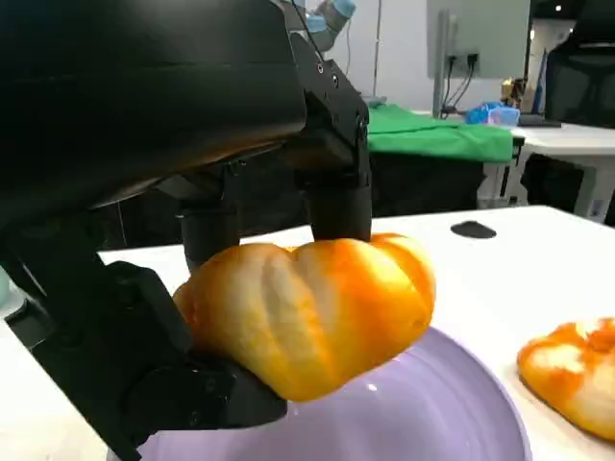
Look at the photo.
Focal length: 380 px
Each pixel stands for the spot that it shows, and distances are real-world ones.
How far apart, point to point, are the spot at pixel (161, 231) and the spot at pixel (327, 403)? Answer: approx. 22.5 inches
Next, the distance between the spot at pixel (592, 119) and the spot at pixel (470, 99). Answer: approx. 24.1 inches
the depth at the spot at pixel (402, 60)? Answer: approx. 81.3 inches
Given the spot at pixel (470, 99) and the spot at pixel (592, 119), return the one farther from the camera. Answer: the spot at pixel (470, 99)
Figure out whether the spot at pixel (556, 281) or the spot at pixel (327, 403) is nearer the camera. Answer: the spot at pixel (327, 403)
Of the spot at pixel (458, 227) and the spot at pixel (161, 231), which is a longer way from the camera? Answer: the spot at pixel (161, 231)
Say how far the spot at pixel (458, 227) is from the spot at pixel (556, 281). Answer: approx. 6.8 inches
